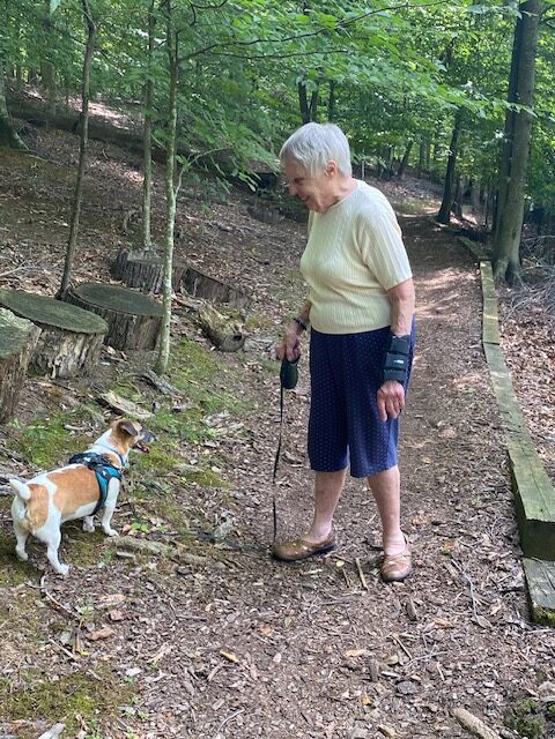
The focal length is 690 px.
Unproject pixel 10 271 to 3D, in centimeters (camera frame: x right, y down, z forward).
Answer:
(-244, -90, 630)

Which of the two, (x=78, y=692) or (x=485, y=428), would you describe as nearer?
(x=78, y=692)

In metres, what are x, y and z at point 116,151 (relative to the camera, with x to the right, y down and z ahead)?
(-3.44, -4.65, 14.66)

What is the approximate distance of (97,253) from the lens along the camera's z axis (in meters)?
7.89

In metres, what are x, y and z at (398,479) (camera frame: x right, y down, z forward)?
(0.56, 0.51, 3.19)

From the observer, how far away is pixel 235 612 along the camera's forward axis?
2930 millimetres

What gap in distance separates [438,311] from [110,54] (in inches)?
215

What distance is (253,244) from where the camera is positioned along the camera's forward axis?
455 inches

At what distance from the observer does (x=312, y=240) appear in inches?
118

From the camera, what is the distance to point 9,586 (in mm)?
2660

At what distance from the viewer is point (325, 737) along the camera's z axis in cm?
233

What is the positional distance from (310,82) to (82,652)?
3.88m

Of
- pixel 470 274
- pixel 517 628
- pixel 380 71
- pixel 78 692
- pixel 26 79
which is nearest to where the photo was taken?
pixel 78 692

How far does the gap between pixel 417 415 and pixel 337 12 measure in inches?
122

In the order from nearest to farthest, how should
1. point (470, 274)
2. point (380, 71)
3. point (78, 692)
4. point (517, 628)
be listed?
point (78, 692) → point (517, 628) → point (380, 71) → point (470, 274)

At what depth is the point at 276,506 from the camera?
404 cm

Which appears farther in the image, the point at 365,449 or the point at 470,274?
the point at 470,274

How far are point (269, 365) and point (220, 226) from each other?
5635mm

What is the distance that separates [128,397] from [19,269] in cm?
238

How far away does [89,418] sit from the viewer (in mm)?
4254

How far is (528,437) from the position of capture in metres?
4.94

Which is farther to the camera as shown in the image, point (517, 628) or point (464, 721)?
point (517, 628)

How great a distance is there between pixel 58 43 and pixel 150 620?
7.69 meters
